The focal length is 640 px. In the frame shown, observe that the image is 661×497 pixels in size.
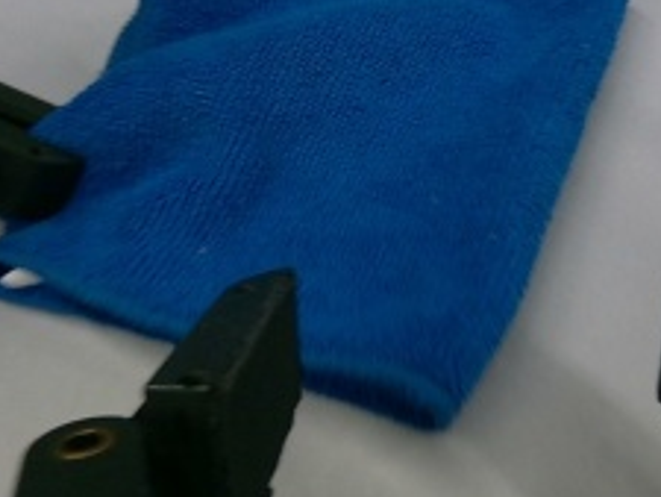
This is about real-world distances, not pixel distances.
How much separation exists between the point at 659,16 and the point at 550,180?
0.277ft

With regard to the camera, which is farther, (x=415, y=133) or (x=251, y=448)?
(x=415, y=133)

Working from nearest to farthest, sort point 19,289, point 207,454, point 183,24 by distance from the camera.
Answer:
point 207,454 < point 19,289 < point 183,24

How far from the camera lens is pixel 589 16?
182 millimetres

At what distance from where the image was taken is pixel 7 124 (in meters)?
0.180

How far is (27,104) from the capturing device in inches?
7.41

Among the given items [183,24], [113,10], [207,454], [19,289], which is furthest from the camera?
[113,10]

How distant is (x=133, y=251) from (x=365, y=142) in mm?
68

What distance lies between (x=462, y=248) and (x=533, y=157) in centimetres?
3.1

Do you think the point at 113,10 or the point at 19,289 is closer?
the point at 19,289

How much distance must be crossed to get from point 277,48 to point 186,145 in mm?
39

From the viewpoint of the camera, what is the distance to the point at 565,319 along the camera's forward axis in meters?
0.145

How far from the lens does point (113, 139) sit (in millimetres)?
186

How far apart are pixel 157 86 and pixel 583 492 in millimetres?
152

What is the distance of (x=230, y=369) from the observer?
7.4 cm

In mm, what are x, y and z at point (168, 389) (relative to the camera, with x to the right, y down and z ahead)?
(-17, 15, 71)

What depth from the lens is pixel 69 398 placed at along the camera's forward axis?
0.169 m

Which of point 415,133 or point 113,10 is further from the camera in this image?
point 113,10

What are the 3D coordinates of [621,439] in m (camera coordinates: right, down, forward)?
(0.061, 0.040, 0.126)

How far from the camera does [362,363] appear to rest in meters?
0.142

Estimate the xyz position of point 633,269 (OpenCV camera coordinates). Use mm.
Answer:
(74, 5, 147)

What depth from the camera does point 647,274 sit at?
0.145 meters

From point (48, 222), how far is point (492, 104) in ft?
0.408
